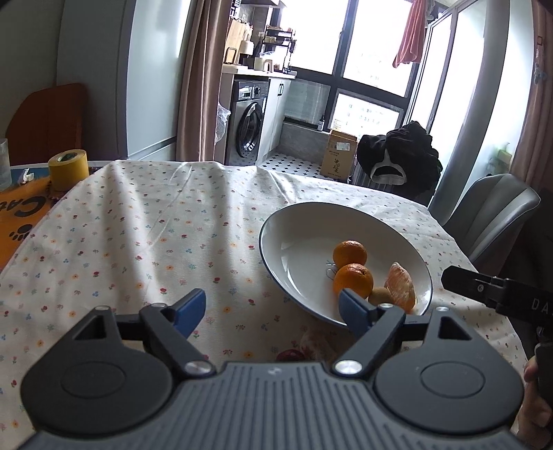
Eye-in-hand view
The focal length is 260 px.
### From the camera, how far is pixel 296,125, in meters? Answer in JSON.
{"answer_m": 2.652}

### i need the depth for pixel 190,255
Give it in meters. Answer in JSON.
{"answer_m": 0.277}

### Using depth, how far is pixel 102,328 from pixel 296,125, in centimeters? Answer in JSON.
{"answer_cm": 285.4}

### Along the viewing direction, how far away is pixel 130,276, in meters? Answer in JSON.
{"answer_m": 0.223}

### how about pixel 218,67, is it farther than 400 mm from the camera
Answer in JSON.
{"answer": true}

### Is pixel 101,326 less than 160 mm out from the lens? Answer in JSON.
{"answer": true}

